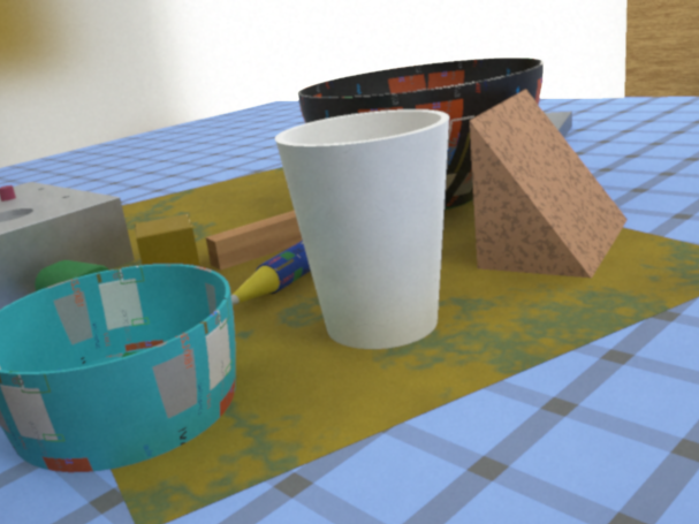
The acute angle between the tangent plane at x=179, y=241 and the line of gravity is 0 deg.
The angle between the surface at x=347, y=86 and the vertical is 4 deg.
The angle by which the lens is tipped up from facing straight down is 70 deg.
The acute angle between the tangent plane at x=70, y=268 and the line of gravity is 88 deg.
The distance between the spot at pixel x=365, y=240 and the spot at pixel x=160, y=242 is 17 centimeters.
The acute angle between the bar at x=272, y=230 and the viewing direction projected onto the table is 56 deg.
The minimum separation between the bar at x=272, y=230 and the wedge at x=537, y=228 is 12 centimeters.
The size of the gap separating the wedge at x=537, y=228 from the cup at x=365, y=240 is 4 centimeters.
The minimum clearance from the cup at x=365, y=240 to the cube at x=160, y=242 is 11 centimeters.
